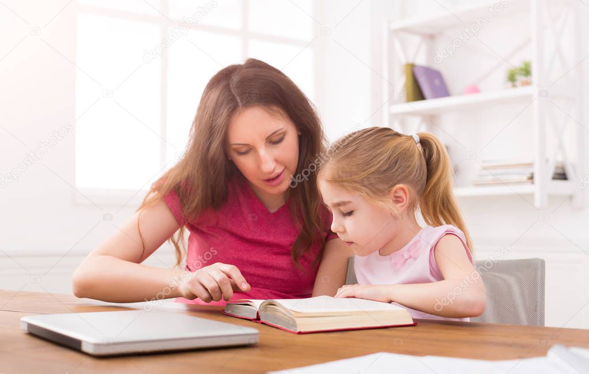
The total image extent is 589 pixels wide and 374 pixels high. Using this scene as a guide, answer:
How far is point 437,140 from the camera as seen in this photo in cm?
148

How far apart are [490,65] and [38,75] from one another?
7.51 feet

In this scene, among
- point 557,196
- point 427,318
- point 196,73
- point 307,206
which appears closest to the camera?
point 427,318

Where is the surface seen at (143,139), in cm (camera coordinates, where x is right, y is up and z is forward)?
(-82, 26, 327)

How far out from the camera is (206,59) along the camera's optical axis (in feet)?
11.4

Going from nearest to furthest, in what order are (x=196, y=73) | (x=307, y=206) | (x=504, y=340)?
(x=504, y=340) < (x=307, y=206) < (x=196, y=73)

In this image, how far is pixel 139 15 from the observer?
324cm

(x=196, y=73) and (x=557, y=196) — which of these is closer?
(x=557, y=196)

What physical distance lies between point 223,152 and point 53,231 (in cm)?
166

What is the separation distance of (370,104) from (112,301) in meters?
2.47

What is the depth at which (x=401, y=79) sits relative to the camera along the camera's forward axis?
353 cm

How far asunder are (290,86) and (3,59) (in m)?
1.79

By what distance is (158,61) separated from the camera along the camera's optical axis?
328 cm

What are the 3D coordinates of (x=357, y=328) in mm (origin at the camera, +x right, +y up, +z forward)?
(101, -225, 965)

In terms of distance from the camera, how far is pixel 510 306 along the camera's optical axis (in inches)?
52.7

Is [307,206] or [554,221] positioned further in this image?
[554,221]

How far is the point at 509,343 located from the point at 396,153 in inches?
24.5

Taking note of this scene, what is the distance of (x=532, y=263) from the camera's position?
132 cm

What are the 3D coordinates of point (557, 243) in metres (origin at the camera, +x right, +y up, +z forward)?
(1.27, -0.27, 2.92)

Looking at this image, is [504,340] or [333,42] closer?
[504,340]

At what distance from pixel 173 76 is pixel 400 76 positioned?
1.32 metres

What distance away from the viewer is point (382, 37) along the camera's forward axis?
359 cm

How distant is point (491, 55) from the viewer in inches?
128
